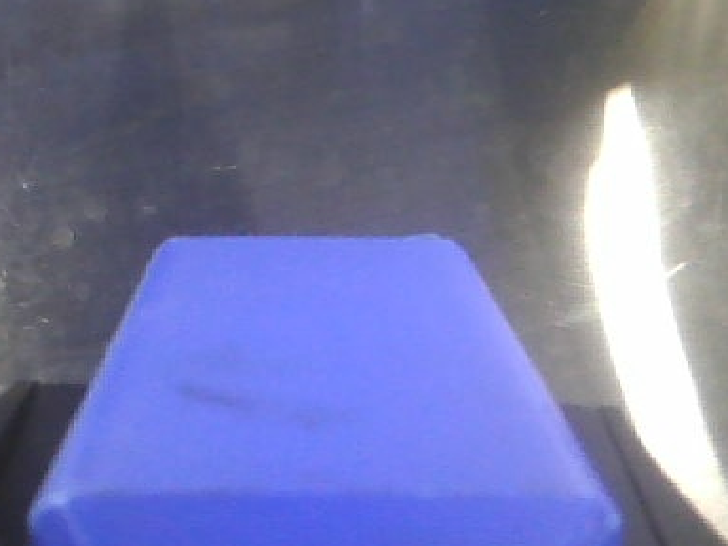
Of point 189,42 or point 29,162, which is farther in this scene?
point 189,42

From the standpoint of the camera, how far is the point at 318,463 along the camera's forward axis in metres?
0.075

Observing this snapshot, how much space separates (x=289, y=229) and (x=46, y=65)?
127 mm

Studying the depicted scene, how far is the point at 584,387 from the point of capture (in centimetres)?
35.8

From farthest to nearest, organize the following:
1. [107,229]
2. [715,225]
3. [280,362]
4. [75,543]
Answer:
[715,225] → [107,229] → [280,362] → [75,543]

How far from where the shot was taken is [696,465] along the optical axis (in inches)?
13.81

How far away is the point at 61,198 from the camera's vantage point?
35.9cm

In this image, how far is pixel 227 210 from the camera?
368 millimetres

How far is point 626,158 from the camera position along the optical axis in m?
0.412

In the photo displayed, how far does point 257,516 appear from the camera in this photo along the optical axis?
0.230 feet

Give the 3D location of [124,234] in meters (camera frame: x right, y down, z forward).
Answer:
(-0.092, -0.015, 0.357)

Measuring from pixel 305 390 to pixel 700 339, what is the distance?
318 millimetres

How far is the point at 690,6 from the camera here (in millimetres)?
461

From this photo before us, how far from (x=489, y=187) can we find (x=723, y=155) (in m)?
0.106

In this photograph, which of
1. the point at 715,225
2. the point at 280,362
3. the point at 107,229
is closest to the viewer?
the point at 280,362

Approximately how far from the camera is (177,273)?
11.5 centimetres

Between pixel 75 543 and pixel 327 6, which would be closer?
pixel 75 543

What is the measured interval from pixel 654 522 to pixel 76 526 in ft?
0.179

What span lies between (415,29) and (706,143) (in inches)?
5.33

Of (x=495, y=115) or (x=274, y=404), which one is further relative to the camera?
(x=495, y=115)

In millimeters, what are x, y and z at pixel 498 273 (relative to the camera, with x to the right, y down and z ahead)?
(52, 0, 376)

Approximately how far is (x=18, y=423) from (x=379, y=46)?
34.2 centimetres

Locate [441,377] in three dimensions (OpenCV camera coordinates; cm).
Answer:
(0.7, 1.0, 9.1)
